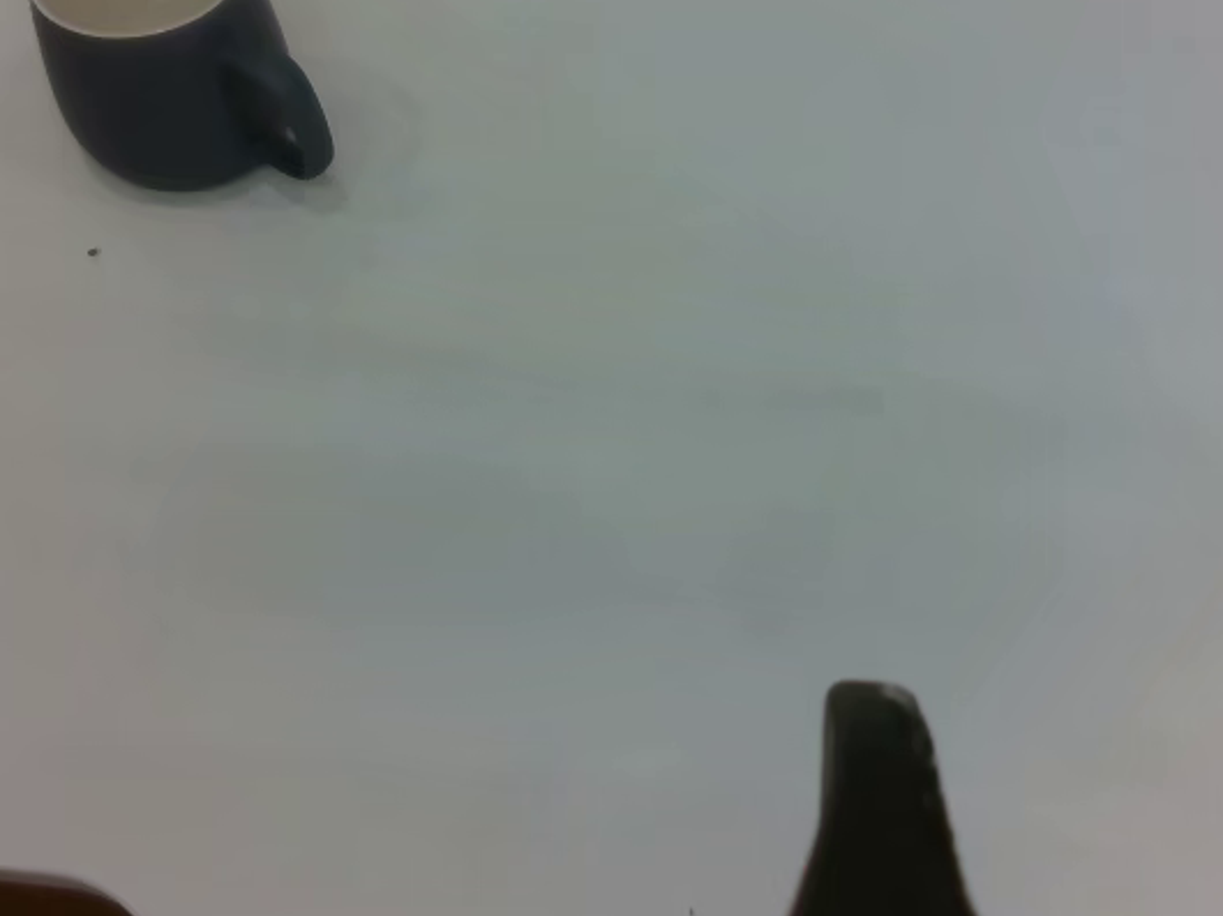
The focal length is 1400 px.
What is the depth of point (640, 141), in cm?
62.3
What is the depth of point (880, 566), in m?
0.518
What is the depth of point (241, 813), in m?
0.466
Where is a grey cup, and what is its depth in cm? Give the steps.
Pixel: (160, 88)
Edge pixels: (61, 112), (273, 11)
Size in pixels = sqrt((273 - 61)**2 + (112 - 11)**2) = 235 px
Actual size ~ 9.5 cm
Depth = focal length * actual size / size in pixels = 1400 * 9.5 / 235 = 56.6 cm
